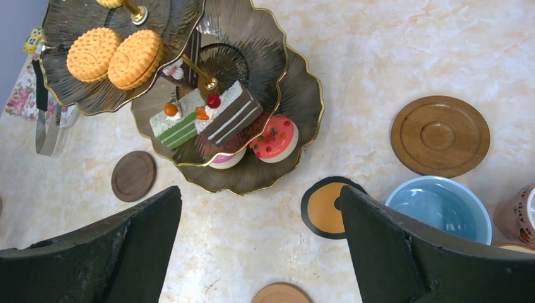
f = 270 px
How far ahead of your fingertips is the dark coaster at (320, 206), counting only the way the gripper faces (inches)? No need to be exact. The dark coaster at (320, 206): 4 inches.
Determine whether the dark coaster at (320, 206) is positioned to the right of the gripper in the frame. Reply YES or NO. YES
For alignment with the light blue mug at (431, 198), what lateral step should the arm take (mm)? It comes to 198 millimetres to the right.
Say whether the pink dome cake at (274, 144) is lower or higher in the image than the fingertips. In the image, the pink dome cake at (274, 144) appears higher than the fingertips.
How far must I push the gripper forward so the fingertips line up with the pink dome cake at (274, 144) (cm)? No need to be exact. 16 centimetres forward.
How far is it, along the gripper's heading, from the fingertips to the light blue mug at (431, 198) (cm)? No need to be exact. 8 centimetres more.
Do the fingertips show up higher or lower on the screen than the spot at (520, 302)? In the picture, the fingertips appear higher than the spot at (520, 302).
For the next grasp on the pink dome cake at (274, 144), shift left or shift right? My answer: right.
